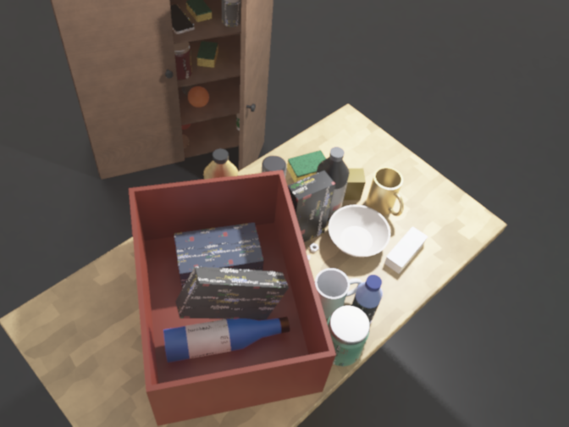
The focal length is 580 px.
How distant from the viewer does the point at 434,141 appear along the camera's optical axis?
8.296 feet

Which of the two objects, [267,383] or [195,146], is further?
[195,146]

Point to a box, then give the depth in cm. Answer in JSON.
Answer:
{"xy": [230, 293], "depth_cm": 101.8}

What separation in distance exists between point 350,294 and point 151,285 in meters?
0.405

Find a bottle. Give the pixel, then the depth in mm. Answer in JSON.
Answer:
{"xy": [368, 296], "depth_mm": 1066}

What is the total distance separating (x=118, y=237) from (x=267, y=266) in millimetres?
1055

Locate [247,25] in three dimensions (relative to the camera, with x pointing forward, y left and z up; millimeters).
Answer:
(1636, 104, 531)

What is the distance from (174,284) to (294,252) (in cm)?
25.9

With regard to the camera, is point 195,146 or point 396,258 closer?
point 396,258

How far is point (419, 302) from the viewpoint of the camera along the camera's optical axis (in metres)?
1.195

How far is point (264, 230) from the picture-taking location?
4.178 ft

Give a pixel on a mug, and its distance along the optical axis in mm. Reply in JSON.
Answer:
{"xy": [334, 288], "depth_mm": 1181}

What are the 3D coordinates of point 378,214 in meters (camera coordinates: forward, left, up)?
(1.274, -0.210, -0.003)

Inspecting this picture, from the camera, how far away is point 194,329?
3.467 ft

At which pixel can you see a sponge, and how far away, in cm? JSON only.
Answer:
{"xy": [304, 164], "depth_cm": 135.6}

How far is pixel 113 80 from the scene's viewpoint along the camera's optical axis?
1923 mm

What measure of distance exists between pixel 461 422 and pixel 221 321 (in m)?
1.083

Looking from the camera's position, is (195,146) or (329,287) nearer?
(329,287)

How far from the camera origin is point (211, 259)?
1144 millimetres

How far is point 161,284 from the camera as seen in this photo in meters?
1.174

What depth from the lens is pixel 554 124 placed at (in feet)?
8.728
